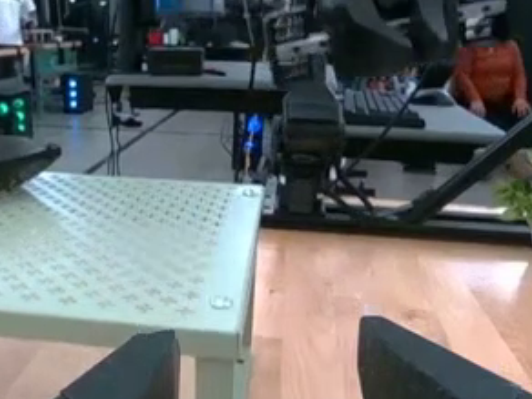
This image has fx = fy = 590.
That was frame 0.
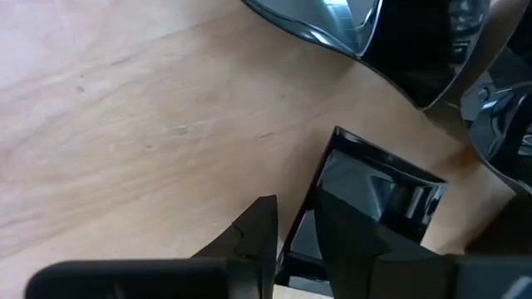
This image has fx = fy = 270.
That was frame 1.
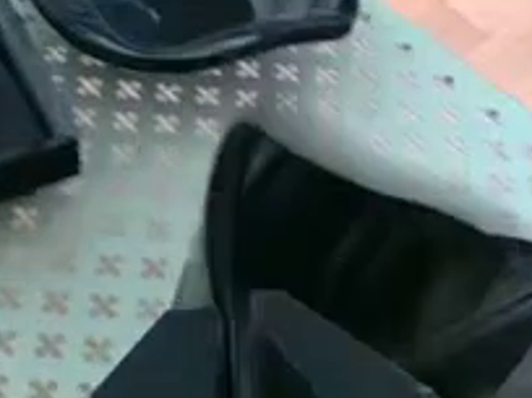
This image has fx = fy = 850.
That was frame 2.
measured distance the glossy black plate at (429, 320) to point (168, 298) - 6.1 centimeters
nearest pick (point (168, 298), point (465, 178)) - point (168, 298)
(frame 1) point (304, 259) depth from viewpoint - 11.4 centimeters
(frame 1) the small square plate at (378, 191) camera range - 12.4 centimeters
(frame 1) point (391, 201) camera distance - 12.6 centimeters
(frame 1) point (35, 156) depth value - 8.5 centimeters
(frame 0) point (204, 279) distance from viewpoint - 26.1 centimeters
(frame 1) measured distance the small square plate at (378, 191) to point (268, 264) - 7.2 centimeters
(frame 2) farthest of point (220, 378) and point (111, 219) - point (111, 219)
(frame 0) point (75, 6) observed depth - 448.4 centimeters
